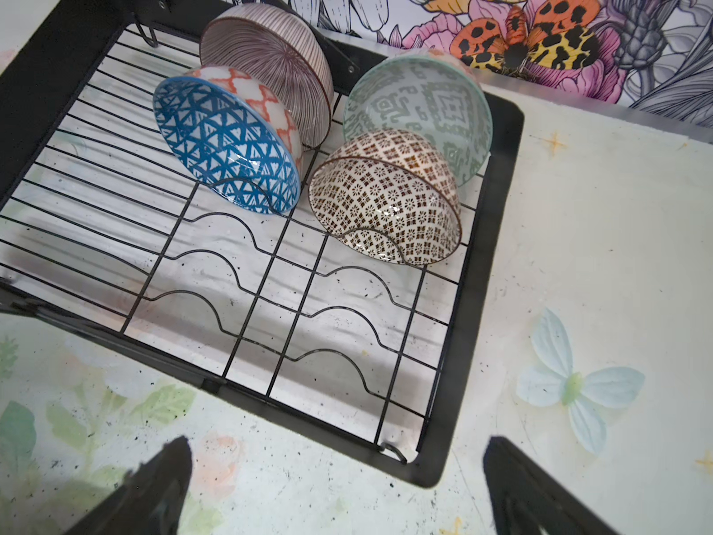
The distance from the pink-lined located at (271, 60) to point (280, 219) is 0.132 m.
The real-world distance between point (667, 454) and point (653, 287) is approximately 0.140 m.
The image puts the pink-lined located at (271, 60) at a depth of 0.276 m.
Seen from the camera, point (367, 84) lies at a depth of 0.241 m.
